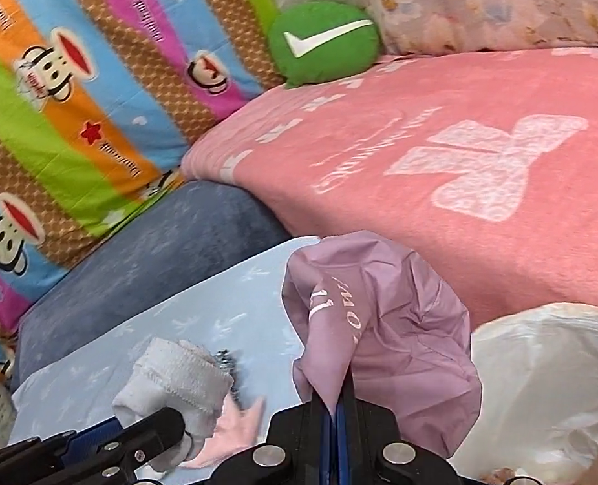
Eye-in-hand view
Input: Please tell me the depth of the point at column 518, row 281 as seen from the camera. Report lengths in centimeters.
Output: 33.3 cm
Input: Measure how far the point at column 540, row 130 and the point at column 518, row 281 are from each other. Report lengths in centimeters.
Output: 27.4 cm
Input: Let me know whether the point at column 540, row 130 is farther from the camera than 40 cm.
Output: yes
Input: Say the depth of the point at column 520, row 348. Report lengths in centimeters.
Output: 30.5 cm
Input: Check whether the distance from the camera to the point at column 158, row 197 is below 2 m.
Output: yes
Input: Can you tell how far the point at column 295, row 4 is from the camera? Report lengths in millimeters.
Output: 1200 mm
